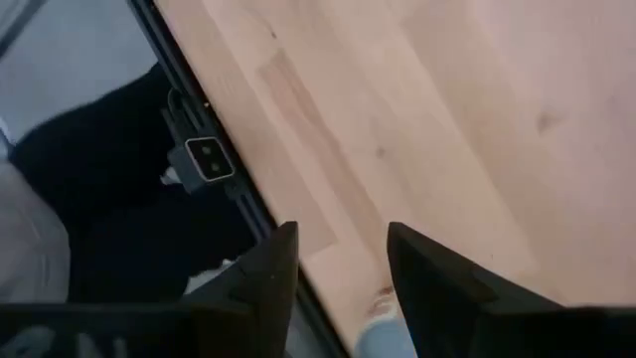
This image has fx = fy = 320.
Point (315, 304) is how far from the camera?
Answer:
326 mm
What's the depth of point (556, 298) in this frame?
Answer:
250 mm
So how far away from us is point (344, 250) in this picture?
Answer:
305 mm
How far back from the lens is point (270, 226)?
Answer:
325 mm
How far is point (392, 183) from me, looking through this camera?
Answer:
279 mm
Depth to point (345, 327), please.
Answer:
320 mm
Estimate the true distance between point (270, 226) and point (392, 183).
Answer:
129 mm
